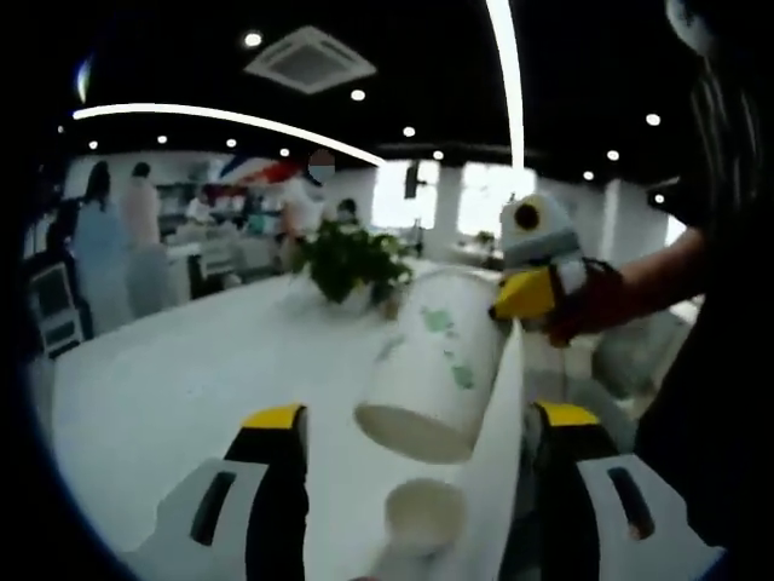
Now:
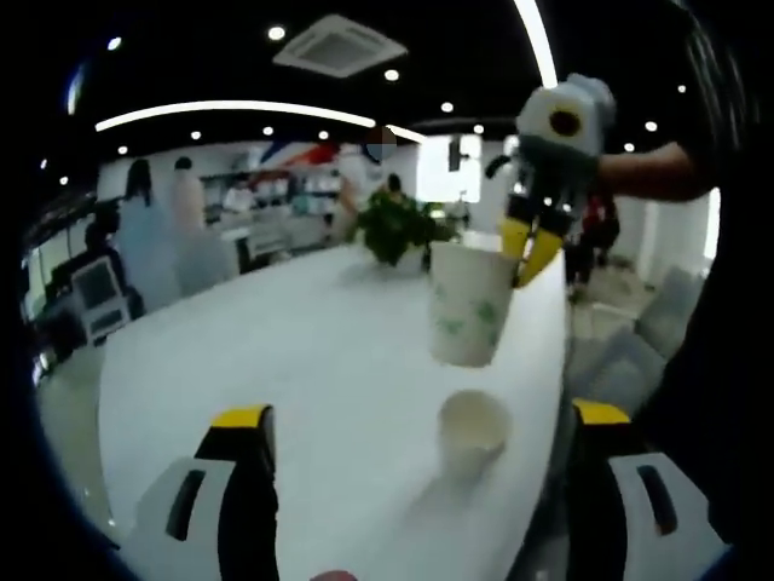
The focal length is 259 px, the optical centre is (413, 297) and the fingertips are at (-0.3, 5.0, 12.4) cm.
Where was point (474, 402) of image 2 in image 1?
[426, 491]
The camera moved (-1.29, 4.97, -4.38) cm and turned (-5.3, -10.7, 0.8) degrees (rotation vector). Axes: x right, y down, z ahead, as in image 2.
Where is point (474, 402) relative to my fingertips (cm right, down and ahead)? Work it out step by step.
Match in image 1: (426, 491)
Lens distortion: too large to triangulate
Depth by eye ≈ 24.1 cm
Right of the camera ≈ 6.2 cm
Down from the camera ≈ 10.6 cm
Offset = (right, down, depth) − fingertips = (6.2, 10.6, 24.1) − (-0.3, 5.0, 12.4) = (6.5, 5.6, 11.7) cm
Would the fingertips close on that exact spot? no
